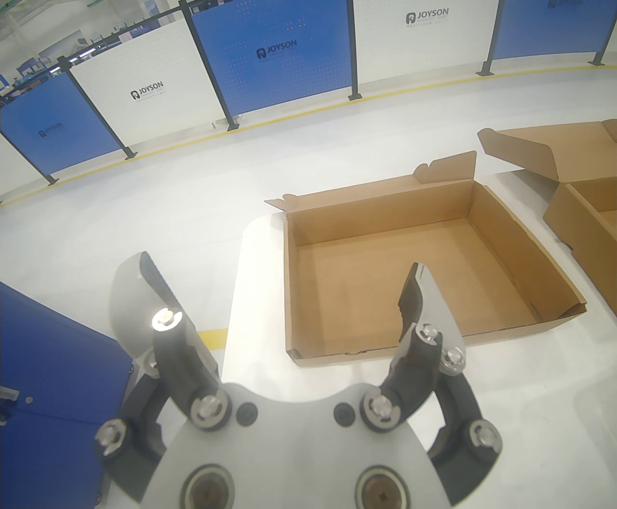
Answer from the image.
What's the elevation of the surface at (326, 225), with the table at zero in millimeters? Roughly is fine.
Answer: 33
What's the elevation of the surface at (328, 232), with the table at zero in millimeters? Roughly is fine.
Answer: 20
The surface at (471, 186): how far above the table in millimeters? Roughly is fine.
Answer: 57
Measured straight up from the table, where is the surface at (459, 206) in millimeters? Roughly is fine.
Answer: 26
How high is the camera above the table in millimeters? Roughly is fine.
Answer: 314
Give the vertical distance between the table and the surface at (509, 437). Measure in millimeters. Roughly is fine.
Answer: 0
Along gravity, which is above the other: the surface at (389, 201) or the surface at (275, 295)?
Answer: surface at (389, 201)
